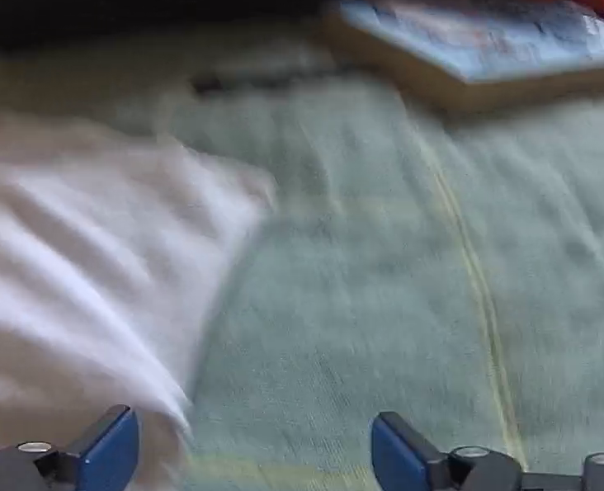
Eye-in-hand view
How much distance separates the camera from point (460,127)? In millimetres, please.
386 millimetres
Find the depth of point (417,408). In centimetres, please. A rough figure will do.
21 centimetres
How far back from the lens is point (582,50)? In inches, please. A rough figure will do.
18 inches
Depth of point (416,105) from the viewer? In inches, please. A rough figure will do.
16 inches
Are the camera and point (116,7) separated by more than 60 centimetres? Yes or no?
No
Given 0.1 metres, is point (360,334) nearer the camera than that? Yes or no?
No
